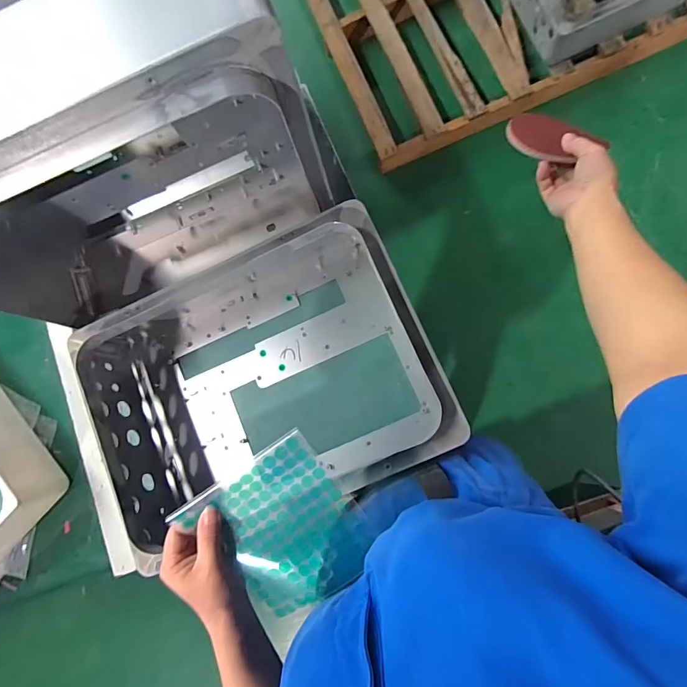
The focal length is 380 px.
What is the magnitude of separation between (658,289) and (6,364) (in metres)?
0.919

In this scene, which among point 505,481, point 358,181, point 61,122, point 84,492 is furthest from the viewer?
point 358,181

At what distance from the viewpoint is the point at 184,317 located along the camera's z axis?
0.627 metres

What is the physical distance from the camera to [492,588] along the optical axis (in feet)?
0.674

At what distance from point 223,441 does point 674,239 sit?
1.414m

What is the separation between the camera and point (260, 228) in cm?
64.9

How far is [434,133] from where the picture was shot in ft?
4.316

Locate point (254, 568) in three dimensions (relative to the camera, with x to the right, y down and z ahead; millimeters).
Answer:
(-83, 212, 348)

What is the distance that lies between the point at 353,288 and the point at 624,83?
1.450 meters

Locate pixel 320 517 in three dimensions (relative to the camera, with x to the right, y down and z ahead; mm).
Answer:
(-21, 163, 348)

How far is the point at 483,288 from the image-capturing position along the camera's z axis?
131.6 centimetres

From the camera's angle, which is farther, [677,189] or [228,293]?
[677,189]

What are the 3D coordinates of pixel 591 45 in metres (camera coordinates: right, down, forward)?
(0.777, -0.927, 1.244)

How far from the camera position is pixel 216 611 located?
32.6 cm

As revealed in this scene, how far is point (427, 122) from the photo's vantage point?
131.2 cm

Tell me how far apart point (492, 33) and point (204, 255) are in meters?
1.333

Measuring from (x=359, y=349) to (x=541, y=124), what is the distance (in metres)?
0.398

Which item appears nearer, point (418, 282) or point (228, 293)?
point (228, 293)

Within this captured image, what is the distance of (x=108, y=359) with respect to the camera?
0.607 meters

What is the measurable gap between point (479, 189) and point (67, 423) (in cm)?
131.7

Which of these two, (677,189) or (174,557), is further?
(677,189)

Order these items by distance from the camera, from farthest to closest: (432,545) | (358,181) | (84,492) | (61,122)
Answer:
1. (358,181)
2. (84,492)
3. (61,122)
4. (432,545)

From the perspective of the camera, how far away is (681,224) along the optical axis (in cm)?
115.4
